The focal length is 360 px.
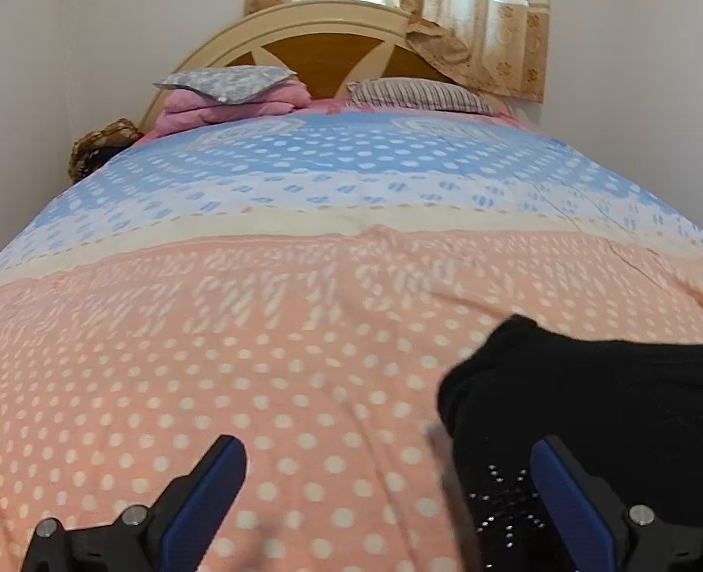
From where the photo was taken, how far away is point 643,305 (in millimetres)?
238

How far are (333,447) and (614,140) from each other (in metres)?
1.90

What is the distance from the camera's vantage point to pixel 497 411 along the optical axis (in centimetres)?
14.0

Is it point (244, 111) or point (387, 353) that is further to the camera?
point (244, 111)

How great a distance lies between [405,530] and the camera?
12.9 centimetres

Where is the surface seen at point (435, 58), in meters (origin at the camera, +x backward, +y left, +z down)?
(-1.413, -0.352, -1.079)

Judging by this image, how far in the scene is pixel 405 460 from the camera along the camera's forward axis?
0.517 ft

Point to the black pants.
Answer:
(633, 418)

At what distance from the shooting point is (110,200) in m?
0.53

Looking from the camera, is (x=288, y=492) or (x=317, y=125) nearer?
(x=288, y=492)

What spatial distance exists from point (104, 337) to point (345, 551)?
0.24 meters

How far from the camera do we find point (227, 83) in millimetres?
1065

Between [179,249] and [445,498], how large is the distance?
33.0 centimetres

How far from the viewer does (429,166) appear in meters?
0.57

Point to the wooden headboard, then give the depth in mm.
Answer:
(326,46), 1385 mm

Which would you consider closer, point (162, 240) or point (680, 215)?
point (162, 240)

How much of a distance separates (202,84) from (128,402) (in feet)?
4.11

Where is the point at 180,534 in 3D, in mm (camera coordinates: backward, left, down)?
(-60, 40, 53)

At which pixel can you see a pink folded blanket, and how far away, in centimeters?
[219, 113], 110.2 centimeters

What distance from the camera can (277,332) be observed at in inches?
9.52
